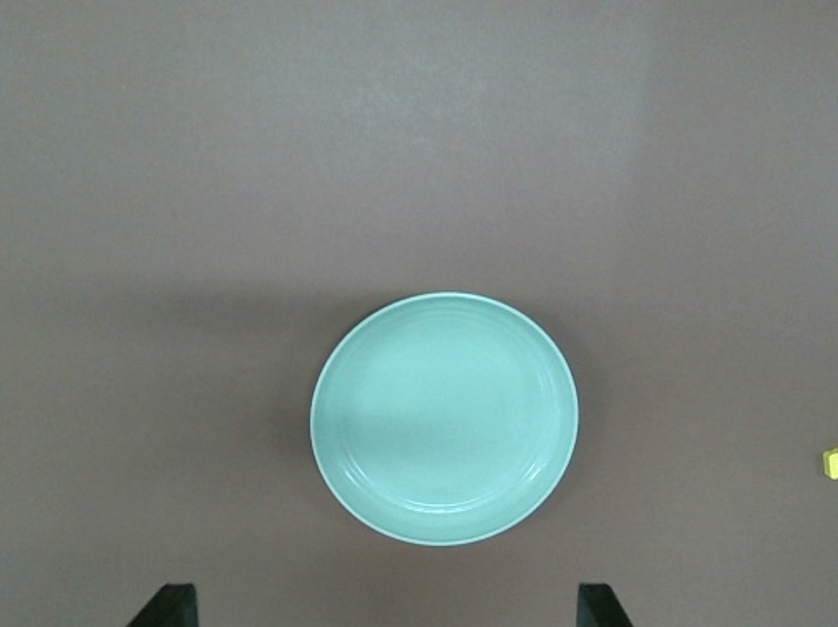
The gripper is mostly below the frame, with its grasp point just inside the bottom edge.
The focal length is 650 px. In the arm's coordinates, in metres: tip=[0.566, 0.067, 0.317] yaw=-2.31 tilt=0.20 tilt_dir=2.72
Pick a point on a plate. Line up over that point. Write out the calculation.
Plate: at (445, 412)
Spot straight below the gripper: (386, 321)
Error right in the image ≈ 0.042 m
Error up in the image ≈ -0.076 m
Image right, in the arm's axes = (cos(yaw), sin(yaw)) = (cos(-2.31), sin(-2.31)) = (-0.674, -0.739)
Image up, in the arm's axes = (-sin(yaw), cos(yaw)) = (0.739, -0.674)
Move = error right * image right + error up * image up = 0.042 * (-0.674, -0.739) + (-0.076) * (0.739, -0.674) = (-0.084, 0.020) m
Goal = tip + move = (0.566, 0.067) + (-0.084, 0.020) = (0.482, 0.087) m
Distance to move = sqrt((-0.084)^2 + 0.020^2) = 0.086 m
Lined up before the move (within 0.02 m)? 0.086 >= 0.02, so no
